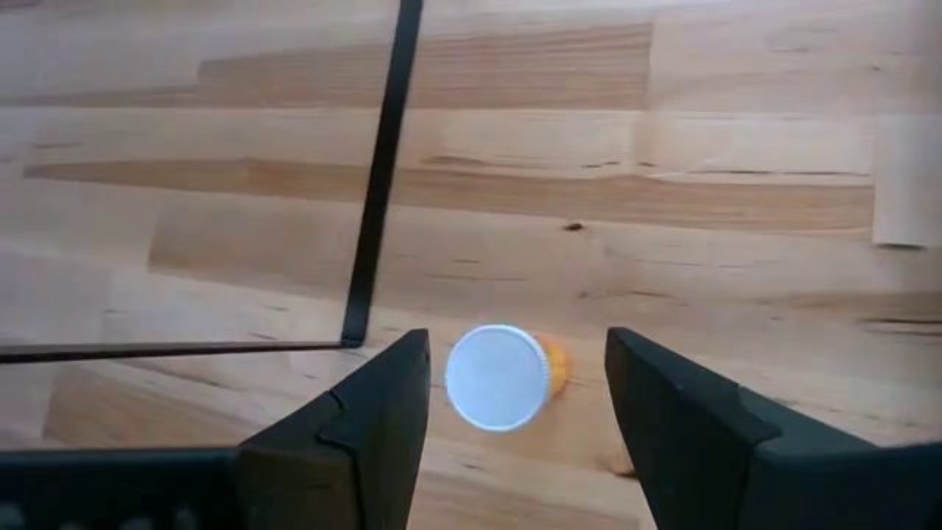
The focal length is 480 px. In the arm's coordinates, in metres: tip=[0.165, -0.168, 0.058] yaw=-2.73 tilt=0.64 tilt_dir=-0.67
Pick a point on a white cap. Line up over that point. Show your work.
White cap: at (498, 376)
Going straight down, the gripper lands at: (535, 348)
Gap right in the picture ≈ -0.009 m
Gap up in the picture ≈ -0.007 m
Picture right, in the arm's axes = (cos(yaw), sin(yaw)) = (cos(-2.73), sin(-2.73)) = (-0.916, -0.400)
Picture up, in the arm's axes = (-sin(yaw), cos(yaw)) = (0.400, -0.916)
Move = gap right * picture right + gap up * picture up = -0.009 * (-0.916, -0.400) + (-0.007) * (0.400, -0.916) = (0.005, 0.010) m
New position = tip + move = (0.165, -0.168) + (0.005, 0.010) = (0.170, -0.158) m
Length of the move = sqrt(0.005^2 + 0.010^2) = 0.011 m
Lined up before the move (within 0.02 m)? 0.011 < 0.02, so yes
